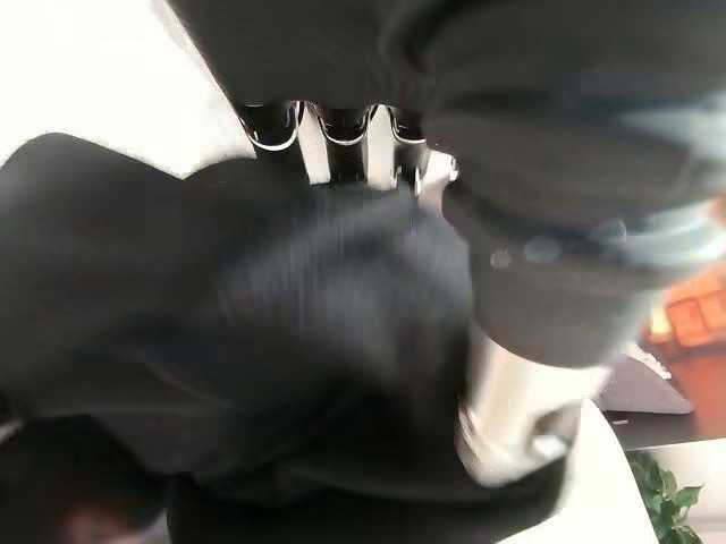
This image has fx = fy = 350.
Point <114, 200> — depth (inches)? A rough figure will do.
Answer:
Approximately 3 in.
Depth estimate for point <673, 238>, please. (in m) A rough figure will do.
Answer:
I'd estimate 0.05 m.
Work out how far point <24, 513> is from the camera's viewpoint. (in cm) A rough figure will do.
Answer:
Estimated at 9 cm.
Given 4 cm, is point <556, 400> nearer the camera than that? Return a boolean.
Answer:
False
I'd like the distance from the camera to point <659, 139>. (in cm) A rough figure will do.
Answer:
Estimated at 4 cm.
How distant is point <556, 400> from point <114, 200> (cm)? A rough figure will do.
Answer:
Approximately 11 cm.
